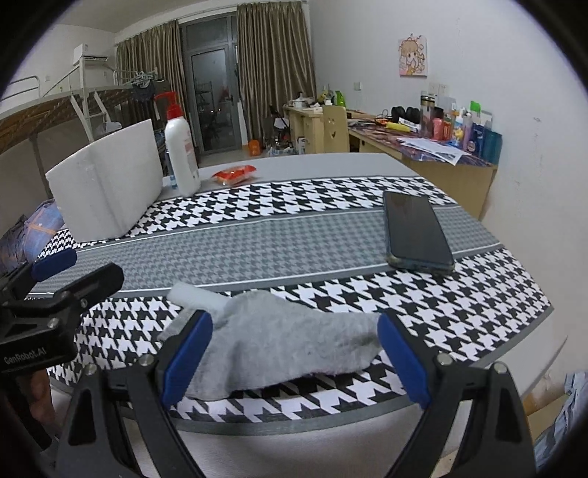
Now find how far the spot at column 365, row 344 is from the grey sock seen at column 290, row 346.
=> Around 4.8 centimeters.
